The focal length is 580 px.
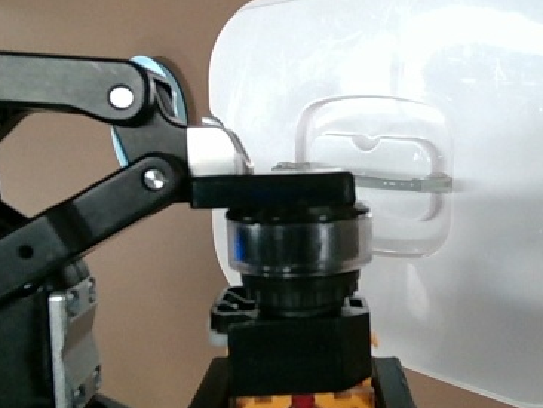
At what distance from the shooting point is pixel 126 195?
153mm

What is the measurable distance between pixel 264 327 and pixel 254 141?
30.6cm

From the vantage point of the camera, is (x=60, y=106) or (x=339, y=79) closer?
(x=60, y=106)

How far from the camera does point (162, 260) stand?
2.752ft

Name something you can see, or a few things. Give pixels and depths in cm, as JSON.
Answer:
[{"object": "switch", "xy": [297, 249], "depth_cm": 13.2}]

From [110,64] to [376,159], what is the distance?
22.4cm

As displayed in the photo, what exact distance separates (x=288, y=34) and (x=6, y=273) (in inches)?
11.01

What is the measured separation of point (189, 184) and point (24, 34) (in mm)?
1123

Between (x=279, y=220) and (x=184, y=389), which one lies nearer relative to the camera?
(x=279, y=220)

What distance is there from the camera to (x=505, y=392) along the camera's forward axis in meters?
0.31

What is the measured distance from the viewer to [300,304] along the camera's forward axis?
13.4 centimetres

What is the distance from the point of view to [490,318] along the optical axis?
0.999 feet

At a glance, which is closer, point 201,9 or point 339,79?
point 339,79

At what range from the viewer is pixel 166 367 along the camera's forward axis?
2.865 feet

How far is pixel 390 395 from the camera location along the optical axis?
13.4 cm

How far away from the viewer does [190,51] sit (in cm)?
73.9

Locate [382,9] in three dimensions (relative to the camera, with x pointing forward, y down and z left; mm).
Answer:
(325, -113, -64)

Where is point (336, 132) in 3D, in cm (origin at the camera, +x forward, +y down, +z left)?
(37.1, -4.7, -4.2)
